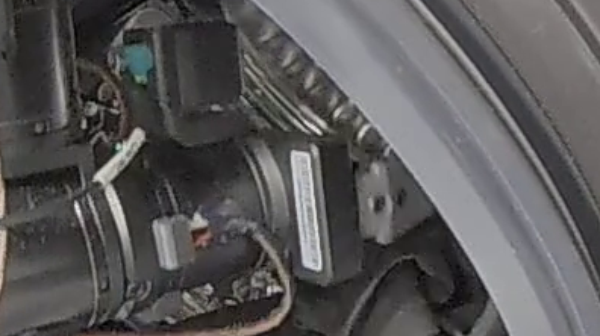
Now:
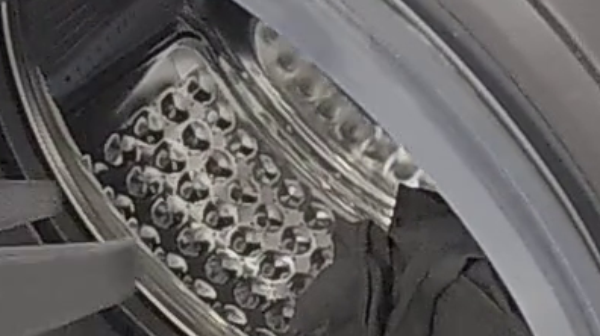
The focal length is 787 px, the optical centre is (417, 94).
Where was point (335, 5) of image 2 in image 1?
out of view
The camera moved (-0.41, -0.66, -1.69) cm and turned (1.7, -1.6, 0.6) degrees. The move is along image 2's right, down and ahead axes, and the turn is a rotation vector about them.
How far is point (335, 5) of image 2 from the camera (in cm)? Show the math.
In image 1: out of view, so can't triangulate
Estimated depth: about 14.4 cm
